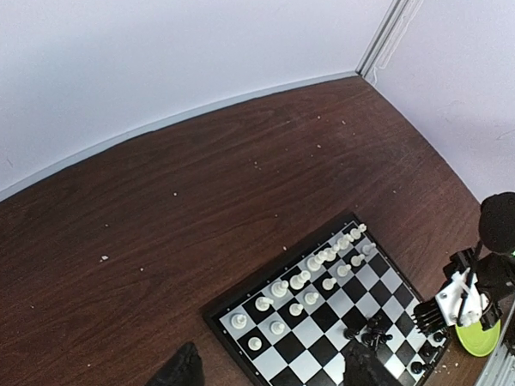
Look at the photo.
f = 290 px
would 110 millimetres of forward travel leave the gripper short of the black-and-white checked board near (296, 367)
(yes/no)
yes
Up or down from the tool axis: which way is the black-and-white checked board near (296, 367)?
down
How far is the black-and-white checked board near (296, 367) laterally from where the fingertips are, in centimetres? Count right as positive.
2.8
